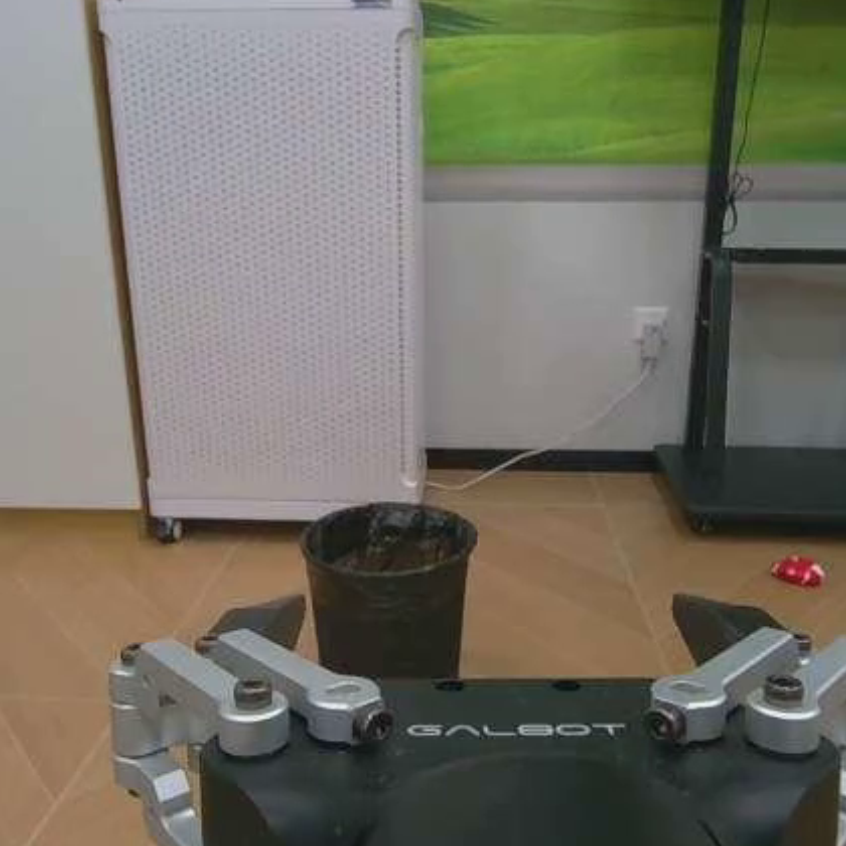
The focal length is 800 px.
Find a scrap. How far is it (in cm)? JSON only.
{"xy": [798, 571], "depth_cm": 150.5}
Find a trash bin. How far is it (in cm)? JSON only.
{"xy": [389, 591], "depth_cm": 98.3}
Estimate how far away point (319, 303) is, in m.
1.526
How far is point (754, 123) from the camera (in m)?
1.859
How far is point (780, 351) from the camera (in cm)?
200.8
